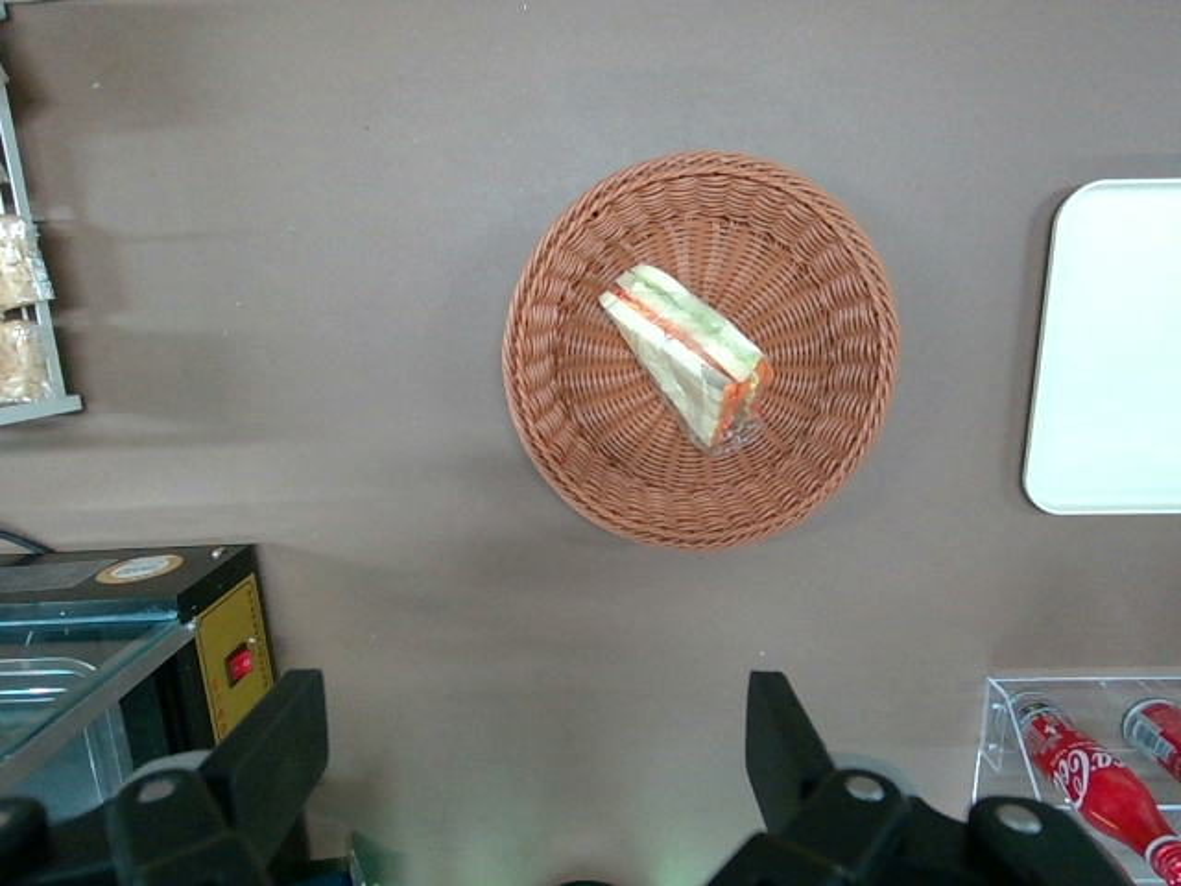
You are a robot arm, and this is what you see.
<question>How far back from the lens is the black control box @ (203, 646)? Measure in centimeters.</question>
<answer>53.4cm</answer>
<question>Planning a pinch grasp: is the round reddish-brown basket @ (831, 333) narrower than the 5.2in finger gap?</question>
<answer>Nope</answer>
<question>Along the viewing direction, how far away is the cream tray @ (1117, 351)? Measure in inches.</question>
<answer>22.4in</answer>
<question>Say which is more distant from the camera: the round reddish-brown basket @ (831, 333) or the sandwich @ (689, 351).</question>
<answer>The round reddish-brown basket</answer>
